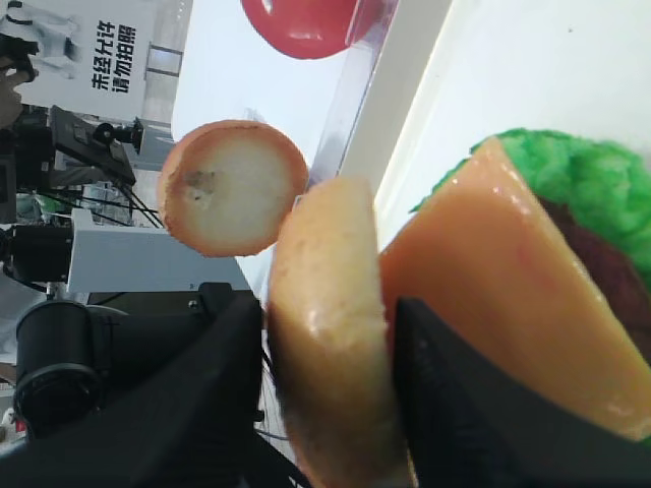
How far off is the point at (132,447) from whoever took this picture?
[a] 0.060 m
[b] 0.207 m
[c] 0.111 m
a
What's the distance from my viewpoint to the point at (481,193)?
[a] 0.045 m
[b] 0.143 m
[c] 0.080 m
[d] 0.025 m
b
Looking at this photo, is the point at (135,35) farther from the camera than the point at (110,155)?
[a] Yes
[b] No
a
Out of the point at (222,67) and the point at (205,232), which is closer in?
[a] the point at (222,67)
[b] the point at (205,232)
b
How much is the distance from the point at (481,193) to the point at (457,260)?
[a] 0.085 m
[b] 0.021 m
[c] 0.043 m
b
